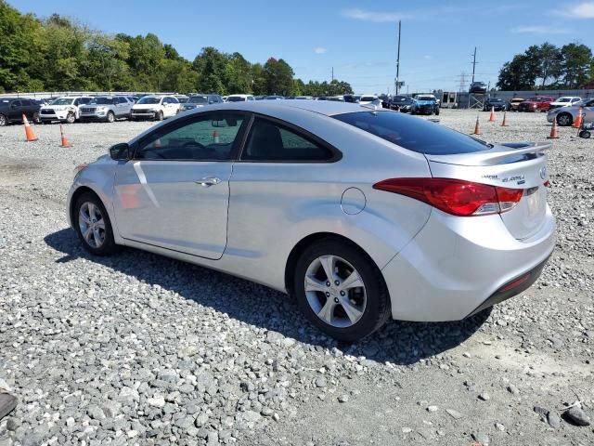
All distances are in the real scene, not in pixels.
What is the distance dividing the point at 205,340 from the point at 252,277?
0.61 m

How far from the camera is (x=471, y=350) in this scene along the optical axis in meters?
3.34

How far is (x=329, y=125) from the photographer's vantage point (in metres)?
3.40

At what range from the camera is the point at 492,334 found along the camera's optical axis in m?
3.57

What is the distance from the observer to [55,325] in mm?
3621

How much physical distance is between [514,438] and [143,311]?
2.77 metres

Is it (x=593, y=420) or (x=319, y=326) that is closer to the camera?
(x=593, y=420)

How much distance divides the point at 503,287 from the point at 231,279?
244 cm

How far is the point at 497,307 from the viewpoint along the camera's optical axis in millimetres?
3959

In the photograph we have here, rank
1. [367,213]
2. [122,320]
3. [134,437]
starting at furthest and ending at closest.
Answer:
1. [122,320]
2. [367,213]
3. [134,437]

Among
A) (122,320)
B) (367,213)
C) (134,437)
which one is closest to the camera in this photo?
(134,437)

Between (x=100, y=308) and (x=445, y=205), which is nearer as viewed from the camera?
(x=445, y=205)

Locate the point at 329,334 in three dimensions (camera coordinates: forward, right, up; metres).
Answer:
(3.39, 0.23, -0.78)

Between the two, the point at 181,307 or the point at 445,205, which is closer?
the point at 445,205

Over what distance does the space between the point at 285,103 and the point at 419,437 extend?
8.51ft

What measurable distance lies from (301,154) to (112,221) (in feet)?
7.59

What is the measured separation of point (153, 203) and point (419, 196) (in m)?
2.47

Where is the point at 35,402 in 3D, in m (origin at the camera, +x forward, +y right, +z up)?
(2.73, -1.49, -1.02)

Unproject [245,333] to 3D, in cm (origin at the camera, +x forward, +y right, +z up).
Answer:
(355, -38, -81)

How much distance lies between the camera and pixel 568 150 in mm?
14055

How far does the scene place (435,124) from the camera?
4156 millimetres

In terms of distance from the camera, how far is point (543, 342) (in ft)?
11.3

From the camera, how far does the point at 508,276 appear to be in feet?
9.77
